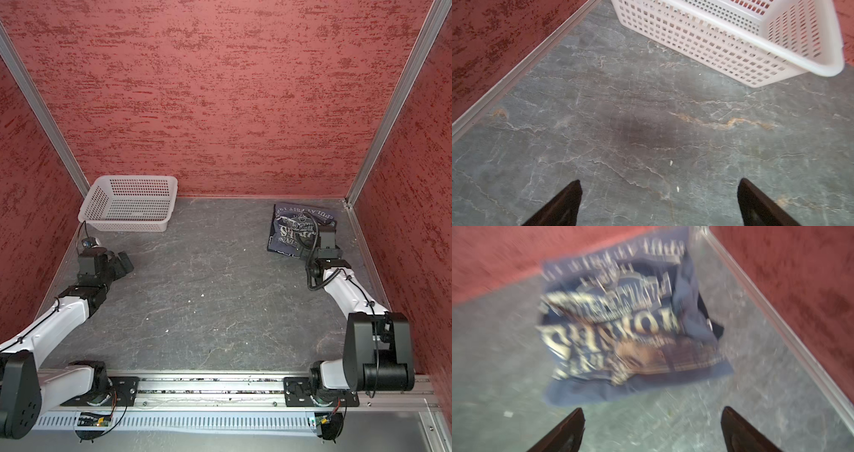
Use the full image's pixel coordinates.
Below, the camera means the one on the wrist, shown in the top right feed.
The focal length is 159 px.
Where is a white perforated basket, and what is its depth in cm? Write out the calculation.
Location: (704, 38)
Edges: (620, 22), (838, 22)
Apparent size = 838 − 620 = 218 px
Physical size ≈ 33.3 cm
Distance = focal length × physical size ÷ apparent size = 159 × 33.3 ÷ 218 = 24.3 cm
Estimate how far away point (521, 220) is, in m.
0.160
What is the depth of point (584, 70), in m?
0.247
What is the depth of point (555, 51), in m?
0.252
